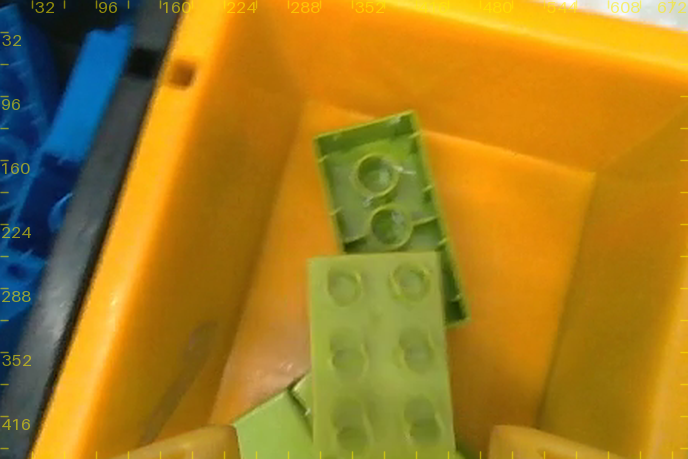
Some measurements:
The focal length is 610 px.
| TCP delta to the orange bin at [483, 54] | Right: 1.0 inches / up: 1.9 inches / forward: 2.7 inches |
